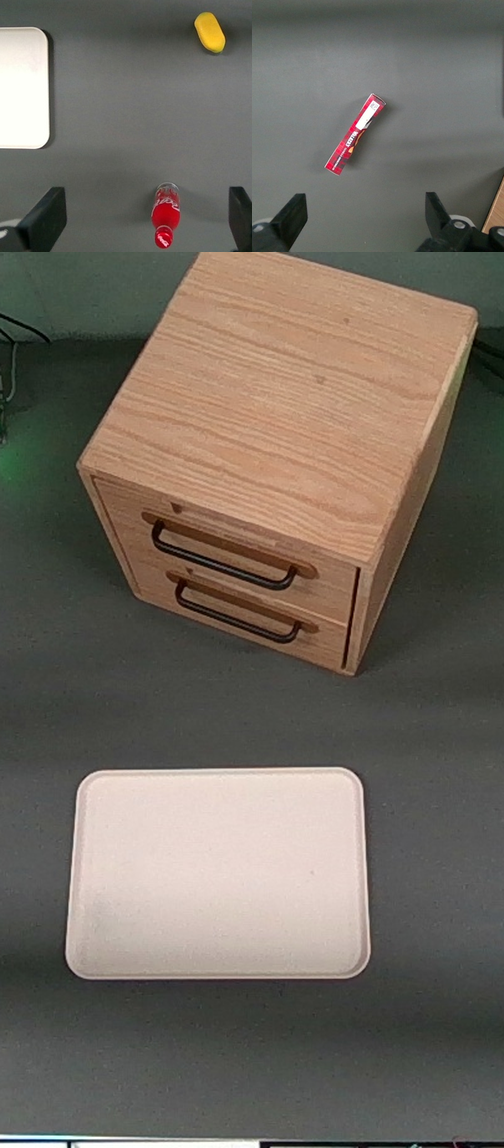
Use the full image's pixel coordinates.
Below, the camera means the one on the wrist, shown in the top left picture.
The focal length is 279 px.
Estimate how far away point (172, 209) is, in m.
0.49
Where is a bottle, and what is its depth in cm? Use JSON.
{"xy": [165, 215], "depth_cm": 47.2}
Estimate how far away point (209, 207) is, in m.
0.61
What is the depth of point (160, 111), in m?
0.60
